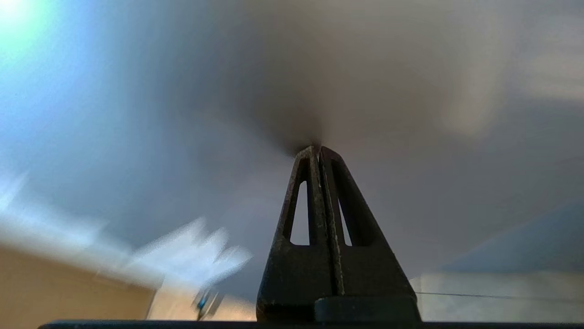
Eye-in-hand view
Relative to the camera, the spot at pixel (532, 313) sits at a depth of 87.9 cm.
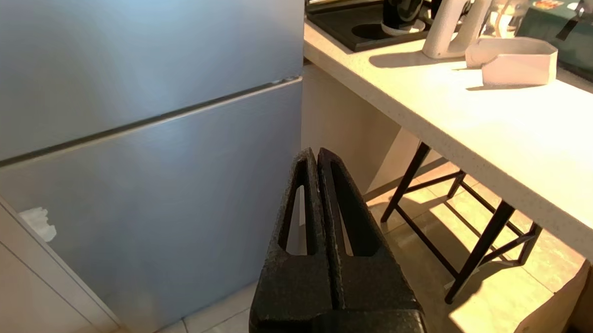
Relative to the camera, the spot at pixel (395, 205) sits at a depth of 133.6 cm.
